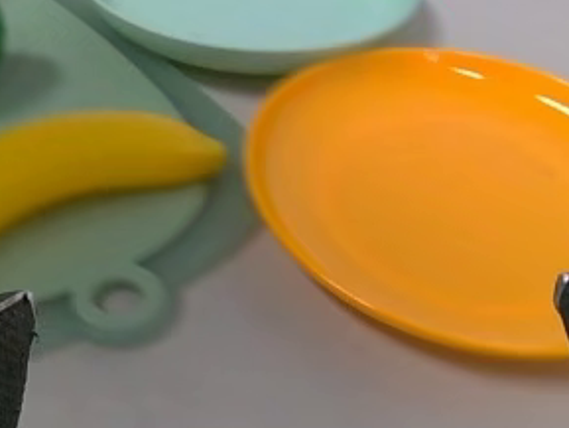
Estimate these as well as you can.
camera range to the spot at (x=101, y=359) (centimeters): 26.1
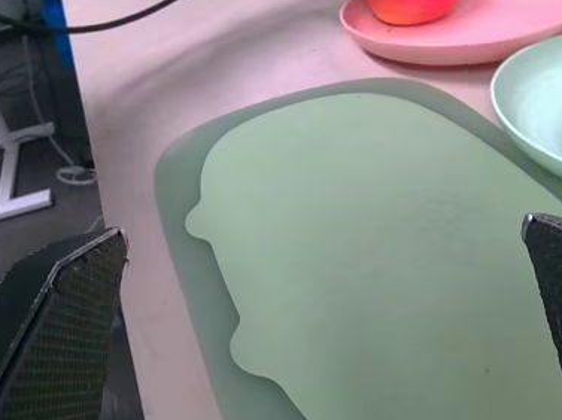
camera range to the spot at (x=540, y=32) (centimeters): 39.6
